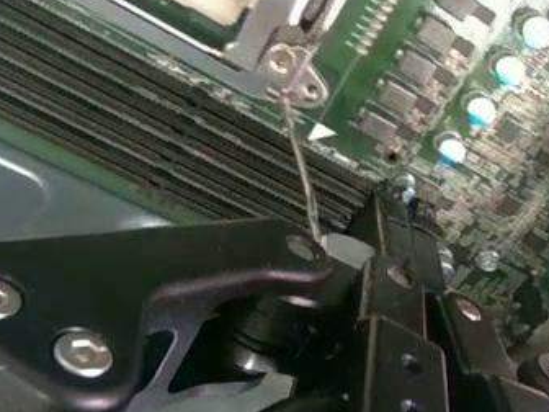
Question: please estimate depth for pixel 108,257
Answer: Its depth is about 0.088 m.

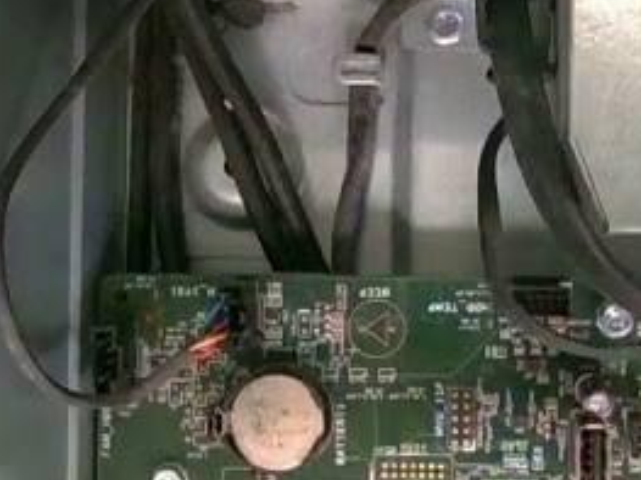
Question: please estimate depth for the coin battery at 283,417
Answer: Its depth is about 0.205 m.

